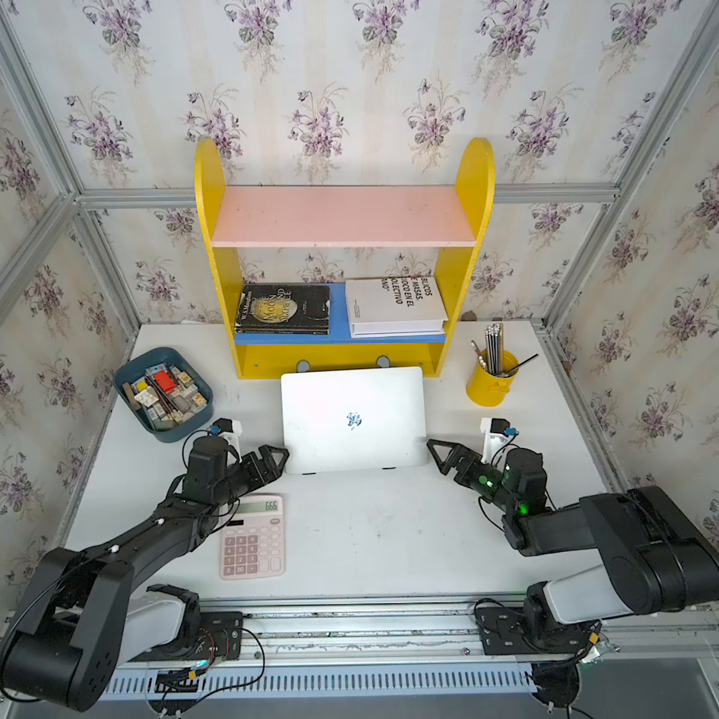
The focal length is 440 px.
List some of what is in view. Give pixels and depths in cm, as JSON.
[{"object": "yellow pink blue shelf", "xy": [235, 218], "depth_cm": 85.2}, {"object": "yellow pencil cup", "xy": [486, 389], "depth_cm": 100.1}, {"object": "black book gold emblem", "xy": [263, 308], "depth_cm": 104.2}, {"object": "teal bin of blocks", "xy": [163, 390], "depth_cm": 104.4}, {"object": "white paperback book", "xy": [374, 307], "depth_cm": 101.1}]
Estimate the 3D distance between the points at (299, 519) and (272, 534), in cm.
7.0
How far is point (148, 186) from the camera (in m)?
0.97
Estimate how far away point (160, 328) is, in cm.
124.2
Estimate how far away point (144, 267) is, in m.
1.14
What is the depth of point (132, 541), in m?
0.52
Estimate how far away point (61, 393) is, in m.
0.94
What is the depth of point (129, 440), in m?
0.99
